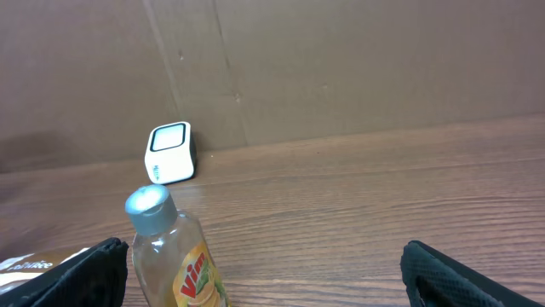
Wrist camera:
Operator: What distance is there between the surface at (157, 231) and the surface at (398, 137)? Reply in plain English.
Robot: Roughly 50.3 cm.
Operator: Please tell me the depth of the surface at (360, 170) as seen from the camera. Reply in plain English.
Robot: Around 47.4 cm.
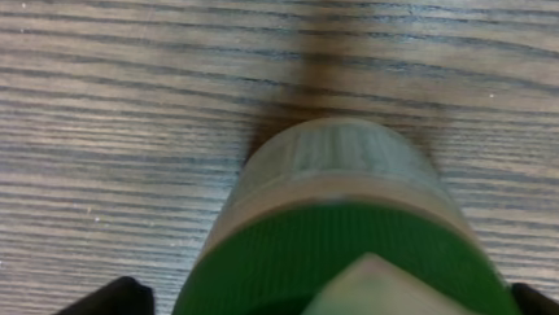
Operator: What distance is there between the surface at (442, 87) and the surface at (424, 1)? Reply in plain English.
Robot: Roughly 2.5 cm.
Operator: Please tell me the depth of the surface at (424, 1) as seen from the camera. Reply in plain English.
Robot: Around 11.5 cm.
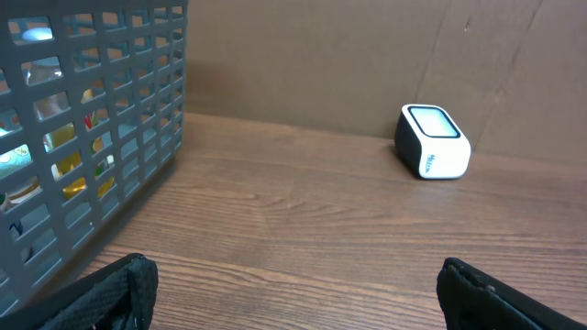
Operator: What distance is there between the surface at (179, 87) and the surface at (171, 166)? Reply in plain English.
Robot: Roughly 13.0 cm.
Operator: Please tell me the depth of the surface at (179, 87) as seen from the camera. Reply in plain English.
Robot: Around 37.2 cm.
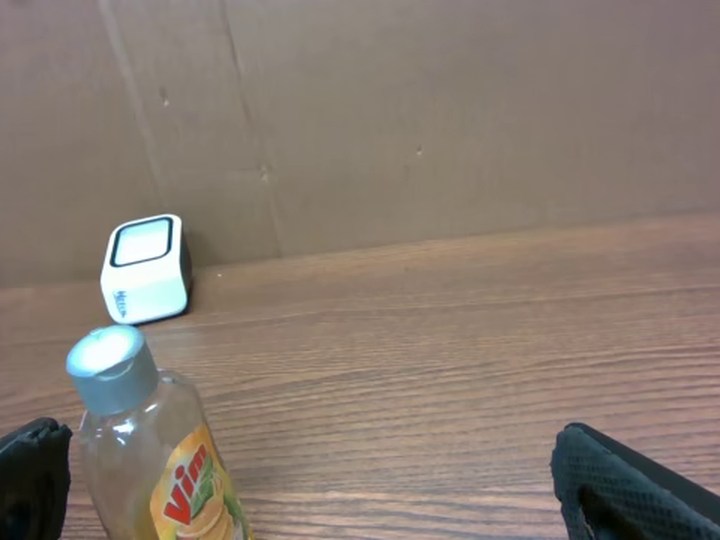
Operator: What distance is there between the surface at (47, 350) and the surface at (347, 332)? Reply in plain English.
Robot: Roughly 34.3 cm.
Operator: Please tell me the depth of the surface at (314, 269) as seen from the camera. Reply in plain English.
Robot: Around 60.8 cm.
